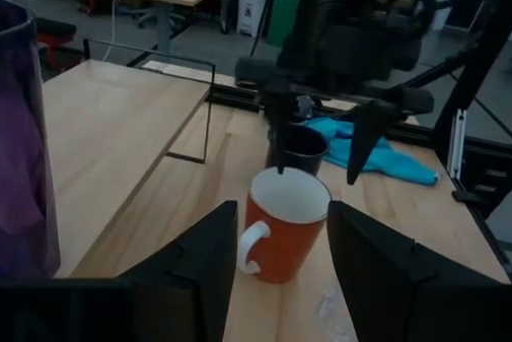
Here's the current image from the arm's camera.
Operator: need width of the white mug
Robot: 8.3 centimeters
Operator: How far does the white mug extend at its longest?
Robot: 14.3 centimeters
